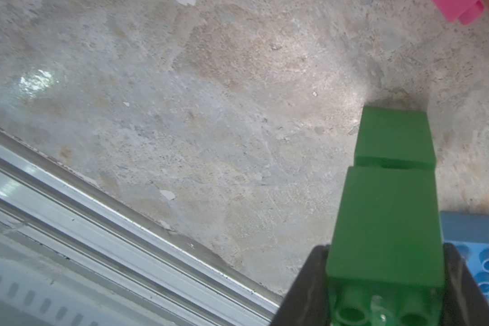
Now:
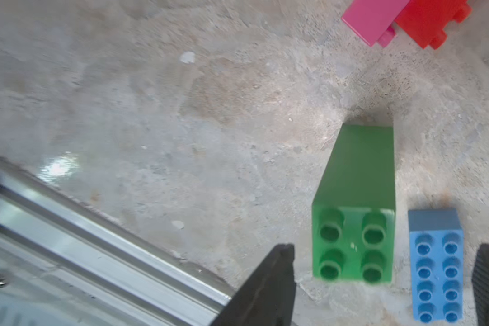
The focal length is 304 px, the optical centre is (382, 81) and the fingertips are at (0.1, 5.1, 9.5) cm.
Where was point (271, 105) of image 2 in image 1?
[292, 73]
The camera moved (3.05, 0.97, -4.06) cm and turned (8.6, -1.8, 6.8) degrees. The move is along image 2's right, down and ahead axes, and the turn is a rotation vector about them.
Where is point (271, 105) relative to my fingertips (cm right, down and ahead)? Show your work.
Match in image 1: (292, 73)
Lens distortion: small
Corrected for the turn = (292, 73) rotated by (-8.6, 1.8, -6.8) degrees = (304, 129)
Disparity in x = 304 - 271 = 33 px
Pixels from centre = 304 - 382 = -78 px
Depth = (focal length * move right - pixels from centre * move ahead) / disparity = (304 * 3.05 - (-78) * (-4.06)) / 33 = (927.2 - 316.68) / 33 = 610.52 / 33 = 18.5 cm
Right of the camera: about -6.8 cm
Down from the camera: about 1.3 cm
From the fingertips = (right, down, depth) - fingertips = (-6.8, 1.3, 18.5) - (0.1, 5.1, 9.5) = (-6.9, -3.8, 9.0) cm
Between the fingers? no
